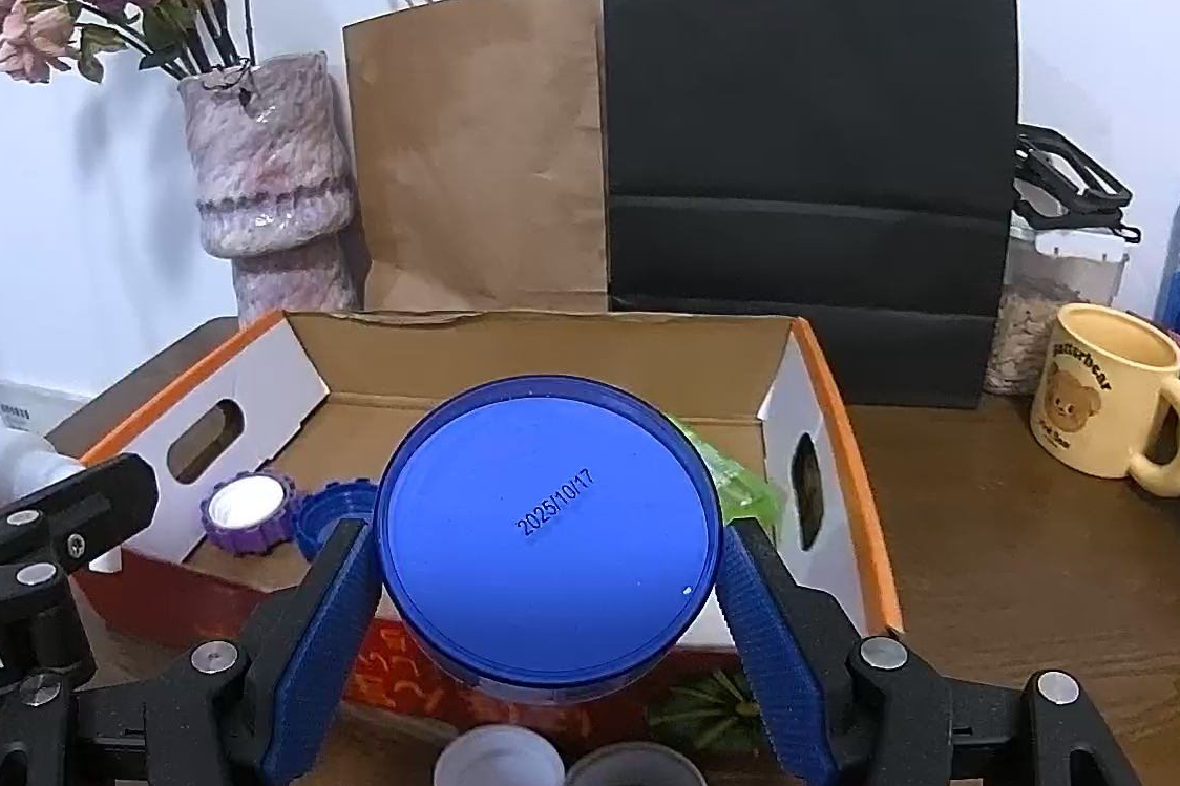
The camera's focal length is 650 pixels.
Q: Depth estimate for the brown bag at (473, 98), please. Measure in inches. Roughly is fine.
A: 16 inches
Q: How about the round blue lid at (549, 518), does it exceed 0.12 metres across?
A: No
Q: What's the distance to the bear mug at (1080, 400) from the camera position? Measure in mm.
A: 277 millimetres
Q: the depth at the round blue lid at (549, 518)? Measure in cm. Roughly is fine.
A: 12 centimetres
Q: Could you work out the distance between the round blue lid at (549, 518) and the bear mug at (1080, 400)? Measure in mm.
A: 345 millimetres
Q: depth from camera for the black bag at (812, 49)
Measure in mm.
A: 311 millimetres
